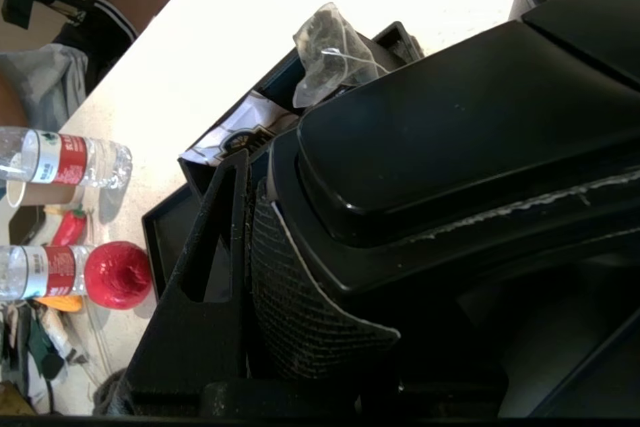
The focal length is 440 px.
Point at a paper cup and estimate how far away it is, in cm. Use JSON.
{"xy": [25, 193], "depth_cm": 62.7}
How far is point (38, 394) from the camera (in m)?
0.73
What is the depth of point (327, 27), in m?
0.23
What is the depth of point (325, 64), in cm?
23.5
